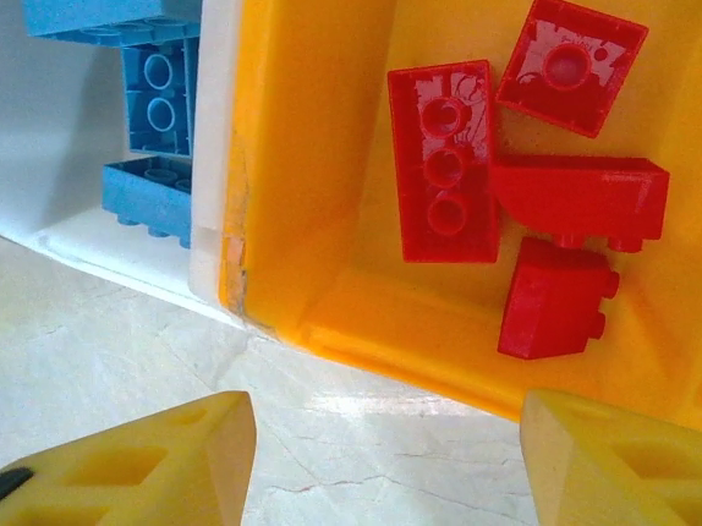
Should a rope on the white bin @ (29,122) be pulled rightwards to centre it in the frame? yes
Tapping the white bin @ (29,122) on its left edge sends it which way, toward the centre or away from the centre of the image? toward the centre
